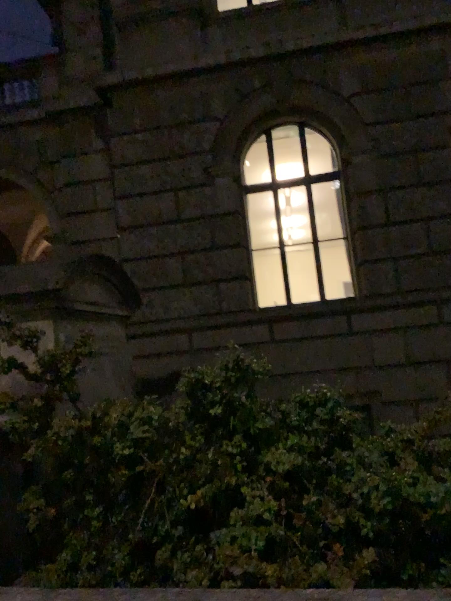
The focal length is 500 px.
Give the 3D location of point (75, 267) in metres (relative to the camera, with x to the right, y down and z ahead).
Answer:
(-1.21, -0.21, 4.07)

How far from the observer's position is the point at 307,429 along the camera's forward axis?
177 centimetres

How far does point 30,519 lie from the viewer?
2.44m

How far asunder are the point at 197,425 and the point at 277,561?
1.63 ft

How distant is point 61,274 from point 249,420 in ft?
8.52

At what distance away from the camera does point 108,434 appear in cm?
150

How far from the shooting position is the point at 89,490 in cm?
212

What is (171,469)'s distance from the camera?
1.55 metres

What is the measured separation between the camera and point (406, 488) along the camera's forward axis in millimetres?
1294

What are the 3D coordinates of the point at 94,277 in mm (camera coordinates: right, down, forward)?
(-1124, -146, 4328)

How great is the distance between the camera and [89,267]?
4266 millimetres

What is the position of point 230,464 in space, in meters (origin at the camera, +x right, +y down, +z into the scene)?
(0.02, 0.53, 1.55)

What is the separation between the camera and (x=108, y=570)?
1776 mm

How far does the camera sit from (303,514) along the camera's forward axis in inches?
56.1
